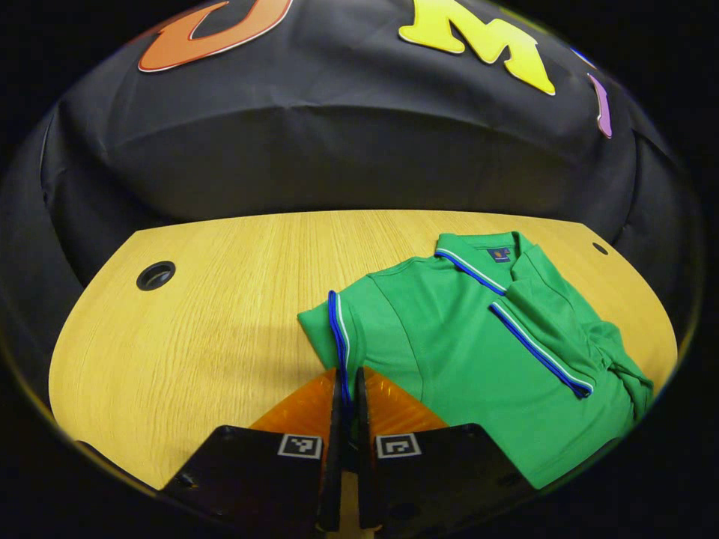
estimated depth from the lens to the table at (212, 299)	17.7cm.
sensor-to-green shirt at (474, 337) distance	17.1cm.
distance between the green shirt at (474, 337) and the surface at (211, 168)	37.4cm.
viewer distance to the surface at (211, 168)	25.3cm.
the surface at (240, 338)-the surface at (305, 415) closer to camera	The surface at (305, 415).
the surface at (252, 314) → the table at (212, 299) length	4.6cm.
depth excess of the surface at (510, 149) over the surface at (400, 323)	11.3cm.
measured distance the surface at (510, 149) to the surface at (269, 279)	42.2cm.
